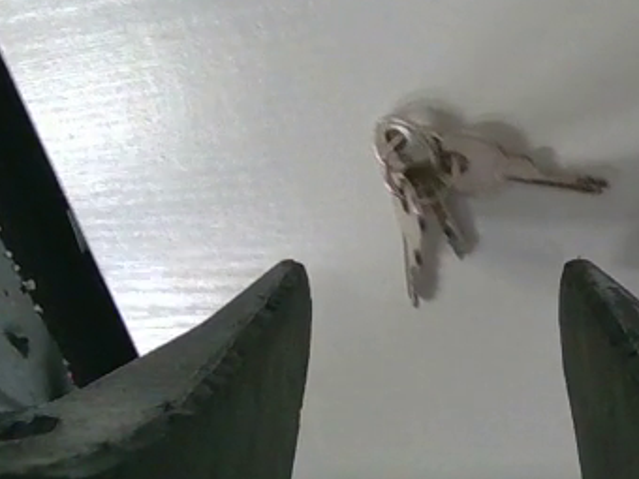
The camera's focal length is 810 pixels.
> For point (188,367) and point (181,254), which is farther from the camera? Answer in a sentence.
Point (181,254) lies farther out.
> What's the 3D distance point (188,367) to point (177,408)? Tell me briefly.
roughly 1.4 centimetres
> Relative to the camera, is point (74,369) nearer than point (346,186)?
no
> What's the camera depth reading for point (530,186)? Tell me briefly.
Approximately 15.0 centimetres.
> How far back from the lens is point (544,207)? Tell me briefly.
Estimated at 15.1 centimetres.
